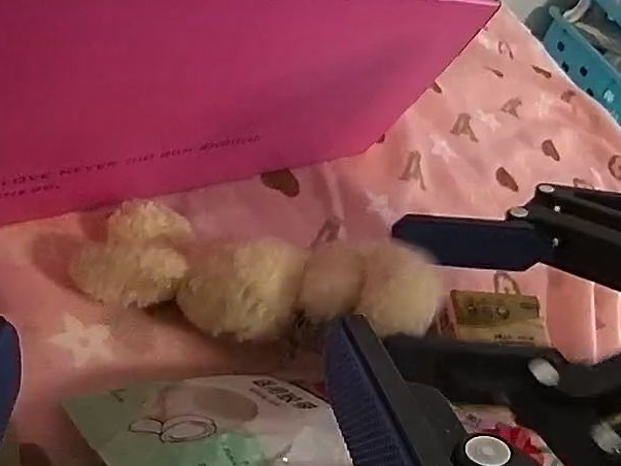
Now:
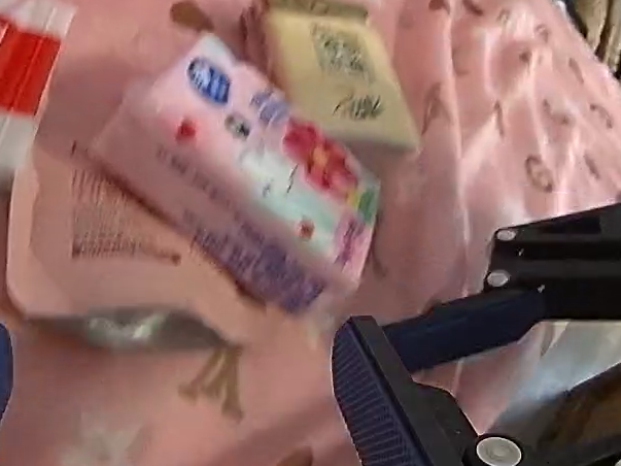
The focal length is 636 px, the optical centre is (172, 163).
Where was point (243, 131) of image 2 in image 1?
out of view
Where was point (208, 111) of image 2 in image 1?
out of view
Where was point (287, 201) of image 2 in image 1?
out of view
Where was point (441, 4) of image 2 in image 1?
hidden
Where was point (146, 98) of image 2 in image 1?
out of view
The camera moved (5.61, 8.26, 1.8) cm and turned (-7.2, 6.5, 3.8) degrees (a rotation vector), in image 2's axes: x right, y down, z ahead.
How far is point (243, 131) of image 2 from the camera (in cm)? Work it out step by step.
In image 1: out of view, so can't triangulate
Depth: about 16.0 cm
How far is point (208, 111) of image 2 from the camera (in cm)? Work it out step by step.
In image 1: out of view, so can't triangulate
Depth: about 15.8 cm
